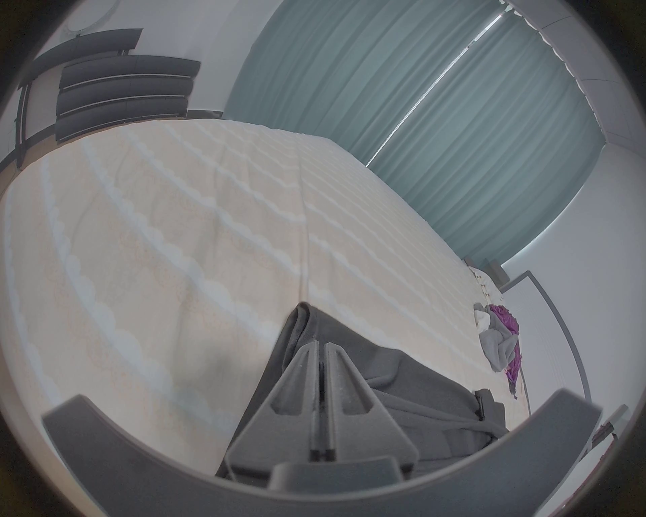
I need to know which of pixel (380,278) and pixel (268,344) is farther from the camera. Pixel (380,278).
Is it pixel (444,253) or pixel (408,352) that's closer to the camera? Pixel (408,352).
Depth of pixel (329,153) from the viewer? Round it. 70 centimeters.
